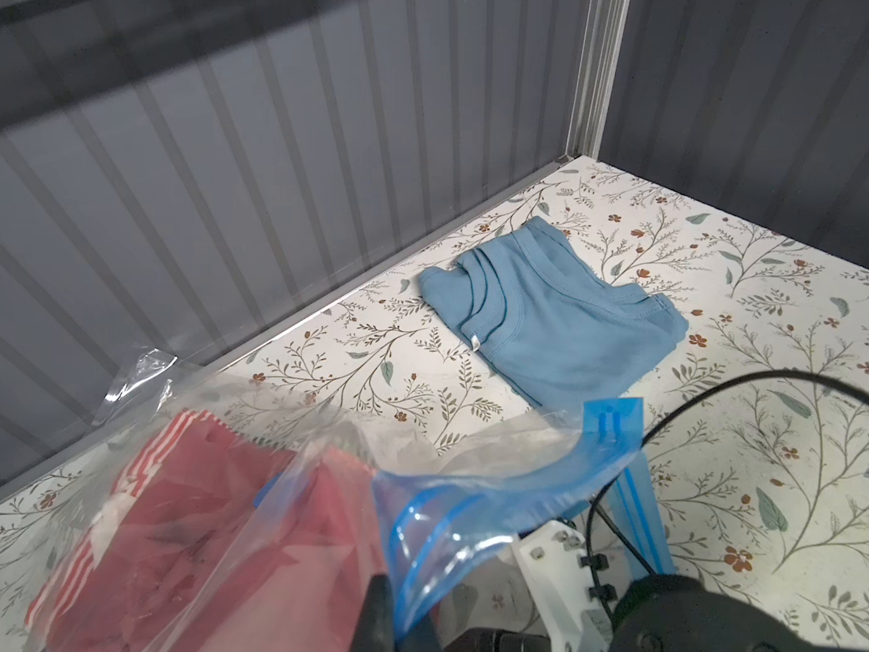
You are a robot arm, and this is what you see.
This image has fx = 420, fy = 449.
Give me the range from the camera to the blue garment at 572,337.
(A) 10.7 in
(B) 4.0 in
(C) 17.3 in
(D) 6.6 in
(C) 17.3 in
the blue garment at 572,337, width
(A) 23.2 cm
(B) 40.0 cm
(A) 23.2 cm
